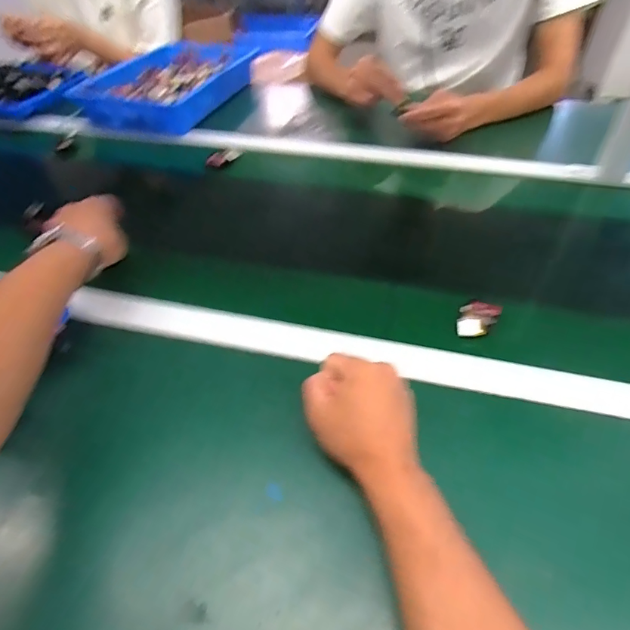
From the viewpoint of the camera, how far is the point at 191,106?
821mm

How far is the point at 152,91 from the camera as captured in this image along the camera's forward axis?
0.861 m

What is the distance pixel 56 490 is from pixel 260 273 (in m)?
0.937

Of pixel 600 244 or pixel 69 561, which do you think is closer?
pixel 69 561

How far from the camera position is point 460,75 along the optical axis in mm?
897

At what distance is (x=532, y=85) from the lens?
790mm

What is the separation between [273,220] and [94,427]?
0.922m

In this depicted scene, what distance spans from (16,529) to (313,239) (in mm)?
1063

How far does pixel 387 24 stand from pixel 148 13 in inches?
22.35

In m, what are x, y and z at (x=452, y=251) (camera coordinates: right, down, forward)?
(0.394, -0.182, 1.221)

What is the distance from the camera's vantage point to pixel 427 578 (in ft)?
0.855

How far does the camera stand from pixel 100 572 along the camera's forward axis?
43.5 centimetres

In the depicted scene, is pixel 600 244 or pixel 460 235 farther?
pixel 460 235

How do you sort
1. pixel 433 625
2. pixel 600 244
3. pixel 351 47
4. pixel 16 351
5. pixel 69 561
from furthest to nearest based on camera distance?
pixel 351 47 > pixel 600 244 > pixel 69 561 > pixel 16 351 > pixel 433 625

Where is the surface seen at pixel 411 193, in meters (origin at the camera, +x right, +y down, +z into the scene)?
(0.261, -0.328, 1.156)

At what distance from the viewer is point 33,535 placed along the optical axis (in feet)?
1.261

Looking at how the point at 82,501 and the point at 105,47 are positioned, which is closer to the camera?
the point at 82,501

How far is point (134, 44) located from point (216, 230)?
49.0cm

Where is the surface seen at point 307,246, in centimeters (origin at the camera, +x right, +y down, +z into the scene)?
(-2.4, -21.1, 131.7)

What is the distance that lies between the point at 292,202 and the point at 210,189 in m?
0.236

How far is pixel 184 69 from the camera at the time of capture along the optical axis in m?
0.925

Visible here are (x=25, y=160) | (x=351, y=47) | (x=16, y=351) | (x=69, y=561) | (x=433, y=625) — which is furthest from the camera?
(x=25, y=160)

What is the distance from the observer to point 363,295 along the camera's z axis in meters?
1.367
